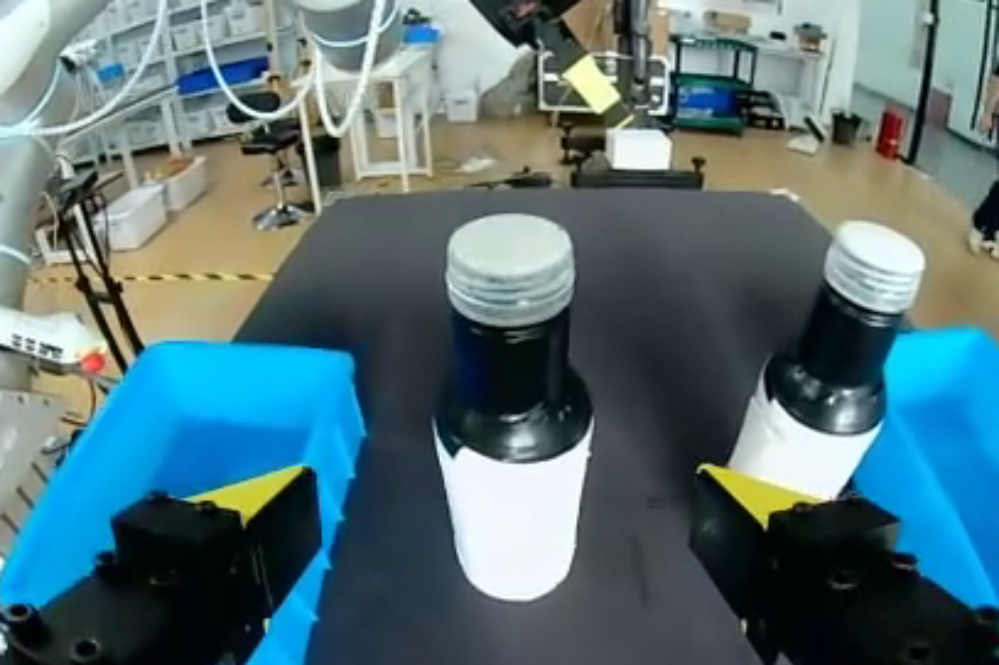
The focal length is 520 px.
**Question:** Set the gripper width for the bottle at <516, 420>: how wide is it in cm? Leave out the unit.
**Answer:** 5.4

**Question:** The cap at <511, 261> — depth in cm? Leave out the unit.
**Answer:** 14.9

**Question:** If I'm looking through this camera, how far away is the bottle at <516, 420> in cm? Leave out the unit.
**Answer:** 17.0

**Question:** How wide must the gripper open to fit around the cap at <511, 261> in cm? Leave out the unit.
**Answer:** 3.7

